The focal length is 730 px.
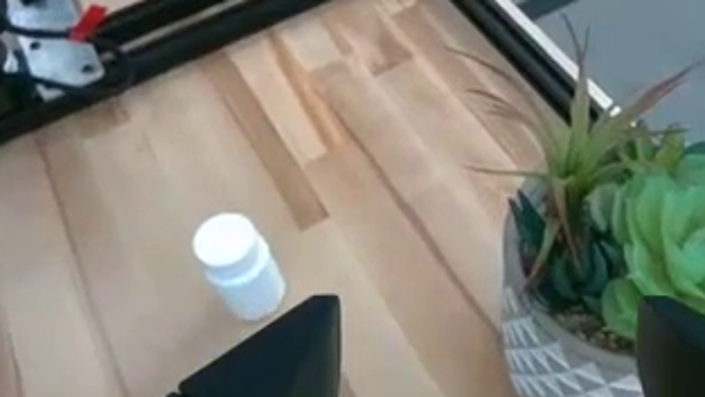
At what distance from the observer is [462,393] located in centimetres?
43.1

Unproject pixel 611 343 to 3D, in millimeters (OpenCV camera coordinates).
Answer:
(108, 61, 297)

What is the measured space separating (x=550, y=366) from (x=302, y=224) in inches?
9.15

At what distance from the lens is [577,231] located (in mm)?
308

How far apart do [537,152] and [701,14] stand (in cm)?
149.5

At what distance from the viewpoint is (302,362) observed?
8.5 cm

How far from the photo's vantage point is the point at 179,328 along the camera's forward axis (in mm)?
489

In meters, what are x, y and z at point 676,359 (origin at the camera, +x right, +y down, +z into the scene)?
(0.040, 0.020, 0.087)

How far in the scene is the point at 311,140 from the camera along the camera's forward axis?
22.21 inches

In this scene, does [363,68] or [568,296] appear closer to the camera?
[568,296]

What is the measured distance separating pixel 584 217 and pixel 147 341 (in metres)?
0.302

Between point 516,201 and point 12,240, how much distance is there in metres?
0.387

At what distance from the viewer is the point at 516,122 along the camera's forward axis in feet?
1.778

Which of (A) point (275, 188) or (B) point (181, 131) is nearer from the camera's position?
(A) point (275, 188)

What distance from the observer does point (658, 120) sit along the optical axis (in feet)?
5.173

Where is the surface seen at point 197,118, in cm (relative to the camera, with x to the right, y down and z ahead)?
(-12.0, -6.2, 59.5)

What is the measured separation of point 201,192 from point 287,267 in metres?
0.096

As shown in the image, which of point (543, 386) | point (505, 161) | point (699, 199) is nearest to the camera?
point (699, 199)

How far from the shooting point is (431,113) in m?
0.561

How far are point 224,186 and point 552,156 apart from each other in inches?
11.41

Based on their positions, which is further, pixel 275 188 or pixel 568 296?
pixel 275 188

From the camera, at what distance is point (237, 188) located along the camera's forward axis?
0.549 metres

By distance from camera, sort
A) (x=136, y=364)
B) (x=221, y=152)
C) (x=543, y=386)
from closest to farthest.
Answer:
(x=543, y=386) < (x=136, y=364) < (x=221, y=152)
